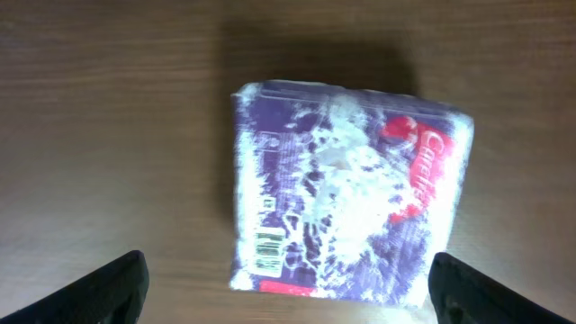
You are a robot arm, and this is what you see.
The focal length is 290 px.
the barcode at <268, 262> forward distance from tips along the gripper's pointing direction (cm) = 5.3
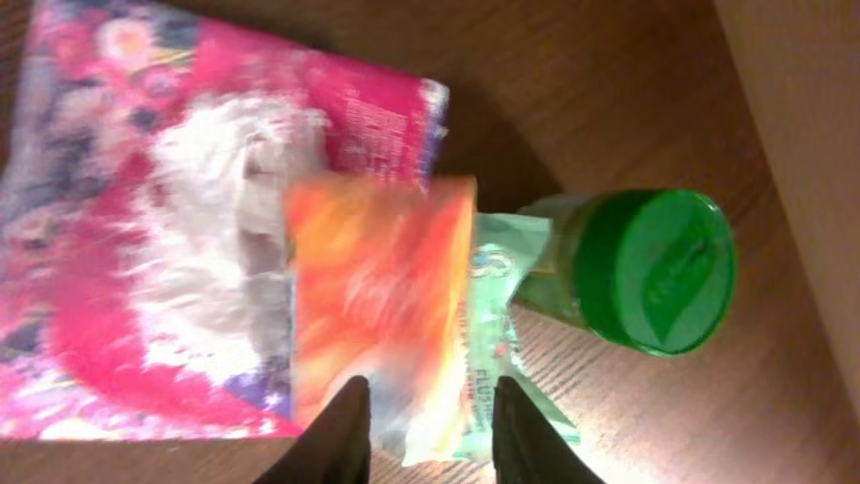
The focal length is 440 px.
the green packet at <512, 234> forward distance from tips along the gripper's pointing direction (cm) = 9.3
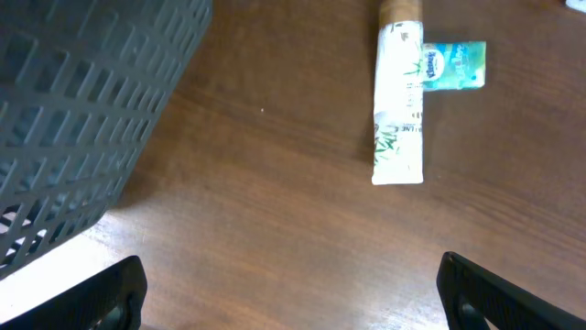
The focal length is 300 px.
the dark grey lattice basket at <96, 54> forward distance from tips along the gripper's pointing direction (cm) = 14.1
